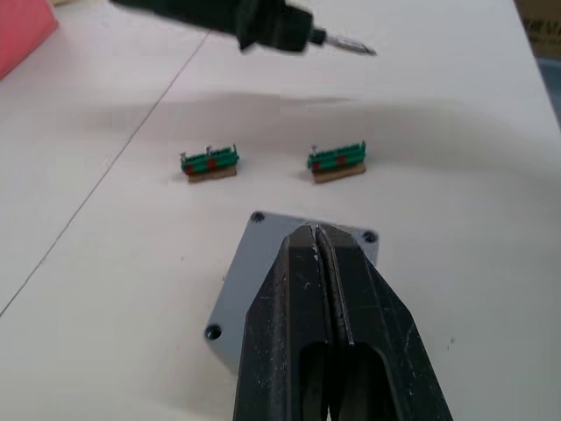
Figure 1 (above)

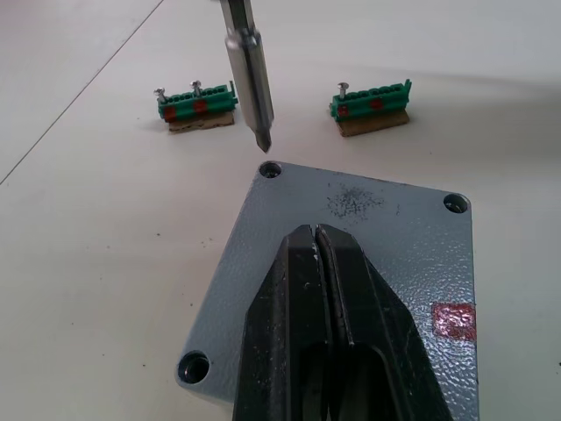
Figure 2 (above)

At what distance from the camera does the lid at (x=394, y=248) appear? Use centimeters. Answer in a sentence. The distance from the camera to the lid at (x=394, y=248) is 10.1 centimeters.
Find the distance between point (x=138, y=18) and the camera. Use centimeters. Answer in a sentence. As far as I can tell, point (x=138, y=18) is 31.7 centimeters from the camera.
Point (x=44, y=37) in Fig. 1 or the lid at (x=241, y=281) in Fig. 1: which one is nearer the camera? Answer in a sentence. Between point (x=44, y=37) in Fig. 1 and the lid at (x=241, y=281) in Fig. 1, the one more in the foreground is the lid at (x=241, y=281) in Fig. 1.
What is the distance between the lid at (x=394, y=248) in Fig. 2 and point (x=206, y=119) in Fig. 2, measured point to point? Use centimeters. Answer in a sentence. The direct distance between the lid at (x=394, y=248) in Fig. 2 and point (x=206, y=119) in Fig. 2 works out to 16.1 centimeters.
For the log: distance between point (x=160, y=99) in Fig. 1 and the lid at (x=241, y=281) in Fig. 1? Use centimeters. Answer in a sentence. The distance from point (x=160, y=99) in Fig. 1 to the lid at (x=241, y=281) in Fig. 1 is 29.6 centimeters.
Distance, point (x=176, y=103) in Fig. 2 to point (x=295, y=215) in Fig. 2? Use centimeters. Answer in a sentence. The vector from point (x=176, y=103) in Fig. 2 to point (x=295, y=215) in Fig. 2 has a length of 13.9 centimeters.
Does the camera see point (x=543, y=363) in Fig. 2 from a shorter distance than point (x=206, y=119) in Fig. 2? yes
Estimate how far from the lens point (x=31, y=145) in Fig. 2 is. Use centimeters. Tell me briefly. Point (x=31, y=145) in Fig. 2 sits 22.5 centimeters from the camera.
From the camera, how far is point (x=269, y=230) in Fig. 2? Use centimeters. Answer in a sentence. In camera coordinates, point (x=269, y=230) in Fig. 2 has a depth of 10.7 centimeters.
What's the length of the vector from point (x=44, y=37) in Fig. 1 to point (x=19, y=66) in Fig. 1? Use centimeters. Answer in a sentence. The straight-line distance between point (x=44, y=37) in Fig. 1 and point (x=19, y=66) in Fig. 1 is 5.7 centimeters.
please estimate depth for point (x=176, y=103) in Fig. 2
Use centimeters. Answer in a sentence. Relative to the camera, point (x=176, y=103) in Fig. 2 sits at a depth of 21.2 centimeters.
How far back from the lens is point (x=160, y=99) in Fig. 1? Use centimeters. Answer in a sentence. The distance from the camera to point (x=160, y=99) in Fig. 1 is 39.1 centimeters.
